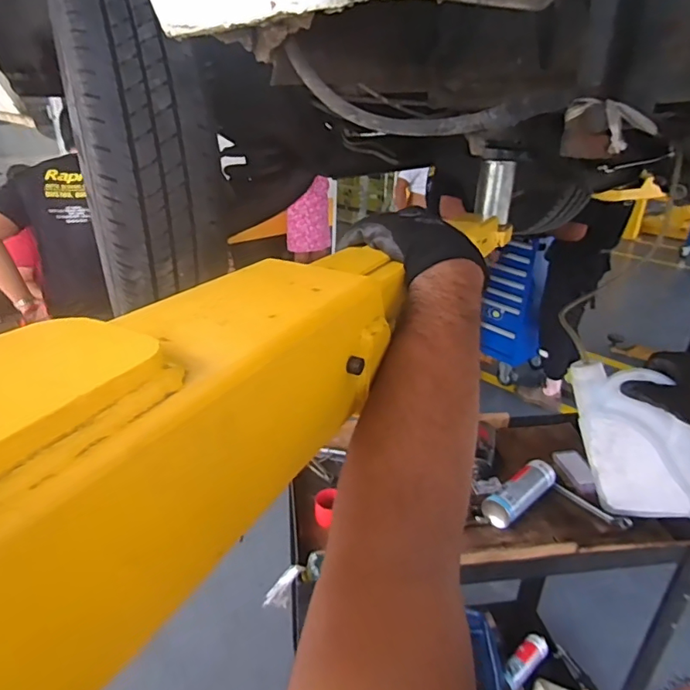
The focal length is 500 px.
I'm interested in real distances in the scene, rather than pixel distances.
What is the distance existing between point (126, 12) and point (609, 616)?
218.0 cm

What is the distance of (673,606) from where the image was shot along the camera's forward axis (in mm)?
1122

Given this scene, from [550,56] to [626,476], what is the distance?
0.56 m

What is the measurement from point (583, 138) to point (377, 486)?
50.4 cm

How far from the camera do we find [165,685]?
158.6cm

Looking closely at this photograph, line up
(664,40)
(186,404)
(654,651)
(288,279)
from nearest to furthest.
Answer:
(186,404)
(288,279)
(664,40)
(654,651)

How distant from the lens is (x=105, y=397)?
0.18 meters

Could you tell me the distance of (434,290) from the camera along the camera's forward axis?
0.39 m

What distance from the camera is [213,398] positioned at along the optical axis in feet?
0.70

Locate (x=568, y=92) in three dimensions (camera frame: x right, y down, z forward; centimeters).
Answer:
(25.2, -28.5, 56.1)

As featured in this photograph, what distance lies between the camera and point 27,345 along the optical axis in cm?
20.1

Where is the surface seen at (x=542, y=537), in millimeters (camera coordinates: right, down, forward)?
(413, 403, 1041)

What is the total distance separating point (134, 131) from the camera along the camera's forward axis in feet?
2.02

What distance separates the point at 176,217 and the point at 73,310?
4.390ft

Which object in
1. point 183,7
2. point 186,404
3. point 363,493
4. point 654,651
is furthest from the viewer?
point 654,651

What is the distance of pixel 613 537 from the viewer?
3.409 ft

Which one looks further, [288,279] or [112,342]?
[288,279]

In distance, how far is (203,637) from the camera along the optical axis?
171.2 cm

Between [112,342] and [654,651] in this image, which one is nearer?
[112,342]

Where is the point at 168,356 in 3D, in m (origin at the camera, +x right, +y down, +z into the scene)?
(-0.080, 0.005, 0.225)

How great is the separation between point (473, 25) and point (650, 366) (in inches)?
20.14

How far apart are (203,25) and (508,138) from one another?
507 mm

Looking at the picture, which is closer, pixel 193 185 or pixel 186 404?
pixel 186 404
